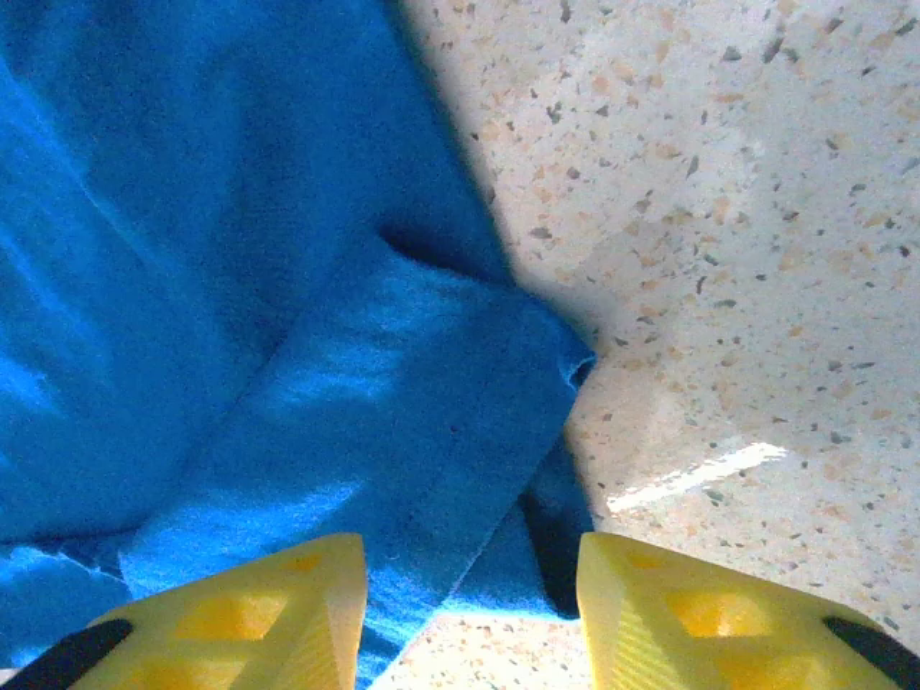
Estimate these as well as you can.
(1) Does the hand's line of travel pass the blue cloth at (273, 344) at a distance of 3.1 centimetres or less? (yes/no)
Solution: no
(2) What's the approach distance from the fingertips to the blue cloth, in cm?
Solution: about 7.0 centimetres
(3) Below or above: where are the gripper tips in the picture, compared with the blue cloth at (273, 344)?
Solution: below
